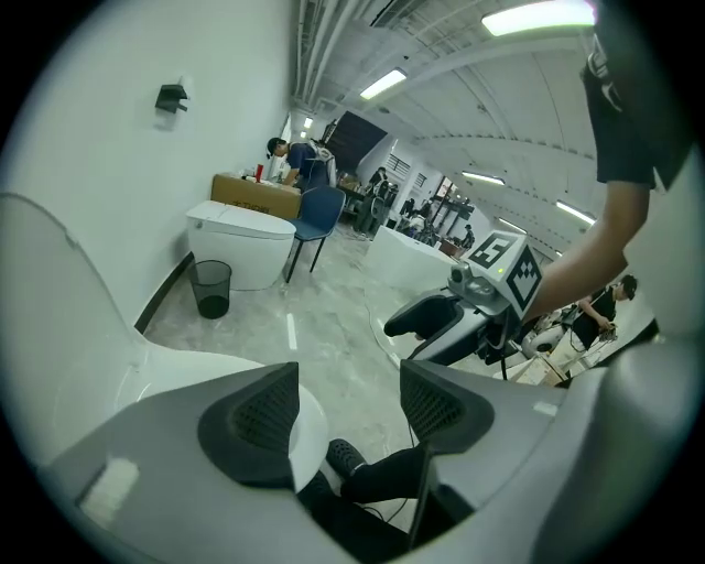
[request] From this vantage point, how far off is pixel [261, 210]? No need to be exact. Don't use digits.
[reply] one hundred thirty-three centimetres
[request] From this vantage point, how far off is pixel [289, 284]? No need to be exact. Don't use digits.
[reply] one hundred thirty-three centimetres
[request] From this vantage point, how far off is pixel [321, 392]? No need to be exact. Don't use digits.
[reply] seventy-three centimetres
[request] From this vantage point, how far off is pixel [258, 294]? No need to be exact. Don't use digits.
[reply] one hundred nine centimetres
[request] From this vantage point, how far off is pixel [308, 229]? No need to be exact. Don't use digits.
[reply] one hundred thirty-five centimetres
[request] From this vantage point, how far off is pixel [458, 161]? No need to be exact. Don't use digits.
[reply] three hundred twenty-seven centimetres
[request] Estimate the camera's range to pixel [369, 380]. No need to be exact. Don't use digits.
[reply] eighty-nine centimetres
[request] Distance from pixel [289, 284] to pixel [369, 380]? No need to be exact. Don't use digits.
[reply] ninety-four centimetres
